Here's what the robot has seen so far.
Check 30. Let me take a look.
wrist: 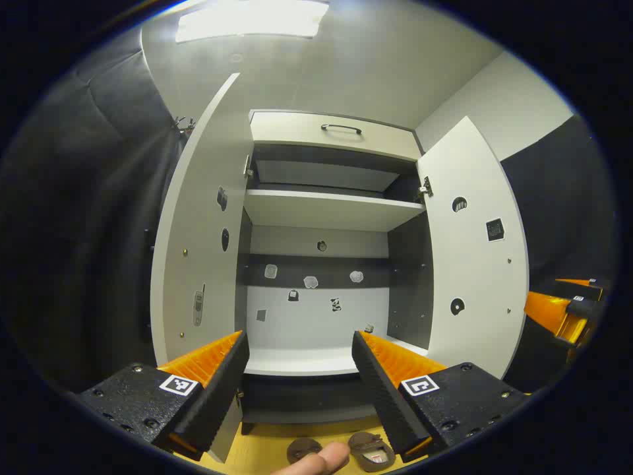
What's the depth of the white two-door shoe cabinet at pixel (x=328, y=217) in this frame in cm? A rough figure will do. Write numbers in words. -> Sixty-three centimetres
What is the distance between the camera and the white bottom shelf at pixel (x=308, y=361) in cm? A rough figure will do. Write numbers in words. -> Forty-three centimetres
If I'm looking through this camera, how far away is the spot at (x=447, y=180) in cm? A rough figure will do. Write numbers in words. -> Forty-two centimetres
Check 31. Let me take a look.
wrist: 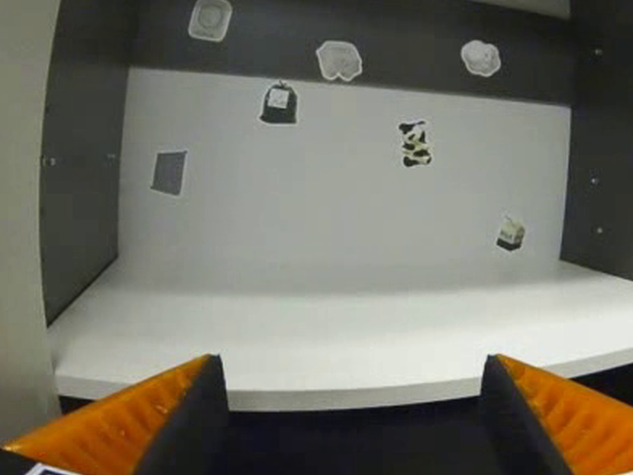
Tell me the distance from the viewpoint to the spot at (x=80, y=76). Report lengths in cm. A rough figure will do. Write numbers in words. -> Twenty-nine centimetres
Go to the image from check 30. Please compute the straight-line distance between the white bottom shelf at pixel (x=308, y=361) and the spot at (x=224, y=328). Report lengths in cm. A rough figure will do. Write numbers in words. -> Twenty-six centimetres
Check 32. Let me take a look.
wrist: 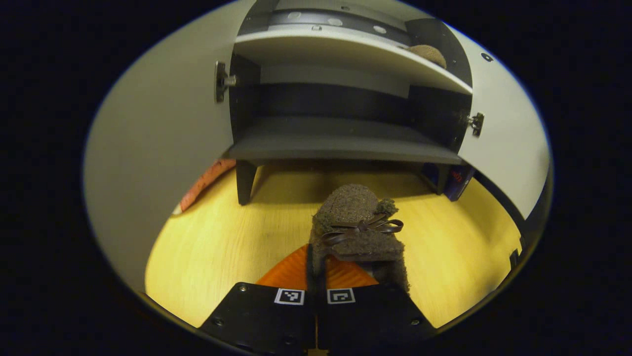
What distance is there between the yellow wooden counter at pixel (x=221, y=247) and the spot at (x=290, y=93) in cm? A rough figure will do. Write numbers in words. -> Forty centimetres
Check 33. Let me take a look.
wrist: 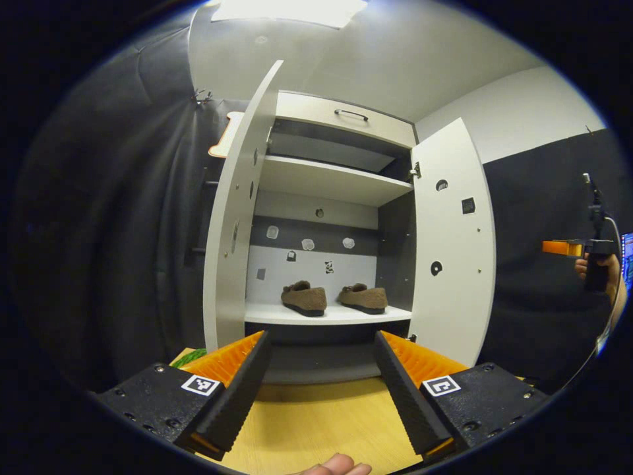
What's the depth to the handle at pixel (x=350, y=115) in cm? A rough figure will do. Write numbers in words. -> Sixty centimetres
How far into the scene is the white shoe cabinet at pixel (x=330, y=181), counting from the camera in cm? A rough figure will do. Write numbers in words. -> Sixty-five centimetres
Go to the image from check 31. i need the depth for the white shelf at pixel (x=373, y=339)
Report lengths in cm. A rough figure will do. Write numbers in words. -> Thirty-two centimetres
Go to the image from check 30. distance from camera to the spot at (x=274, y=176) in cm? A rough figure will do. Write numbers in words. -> Seventy centimetres
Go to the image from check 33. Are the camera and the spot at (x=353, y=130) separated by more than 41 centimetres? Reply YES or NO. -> YES
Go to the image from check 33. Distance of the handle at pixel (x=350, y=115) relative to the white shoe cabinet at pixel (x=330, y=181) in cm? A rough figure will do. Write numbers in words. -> Twenty-eight centimetres
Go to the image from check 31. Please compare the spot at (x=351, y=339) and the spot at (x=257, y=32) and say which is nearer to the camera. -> The spot at (x=351, y=339)
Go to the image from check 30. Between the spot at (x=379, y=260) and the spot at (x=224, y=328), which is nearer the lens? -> The spot at (x=224, y=328)
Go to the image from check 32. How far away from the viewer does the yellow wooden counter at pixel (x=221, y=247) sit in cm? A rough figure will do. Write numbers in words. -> Eighteen centimetres
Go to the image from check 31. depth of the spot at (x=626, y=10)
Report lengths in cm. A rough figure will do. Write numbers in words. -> Forty-one centimetres
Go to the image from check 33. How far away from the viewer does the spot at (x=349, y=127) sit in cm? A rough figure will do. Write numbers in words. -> Fifty-nine centimetres
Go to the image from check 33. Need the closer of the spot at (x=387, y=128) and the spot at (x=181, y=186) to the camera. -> The spot at (x=387, y=128)
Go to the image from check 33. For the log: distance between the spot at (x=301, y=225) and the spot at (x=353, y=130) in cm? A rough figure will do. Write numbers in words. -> Forty-two centimetres
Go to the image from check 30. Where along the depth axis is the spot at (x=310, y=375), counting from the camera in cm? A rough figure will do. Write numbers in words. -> Thirty-five centimetres
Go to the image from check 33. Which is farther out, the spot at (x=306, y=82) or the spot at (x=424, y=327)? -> The spot at (x=306, y=82)
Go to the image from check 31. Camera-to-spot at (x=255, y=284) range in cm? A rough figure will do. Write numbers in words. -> Forty-four centimetres
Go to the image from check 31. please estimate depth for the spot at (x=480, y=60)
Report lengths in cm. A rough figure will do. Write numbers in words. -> Forty-nine centimetres
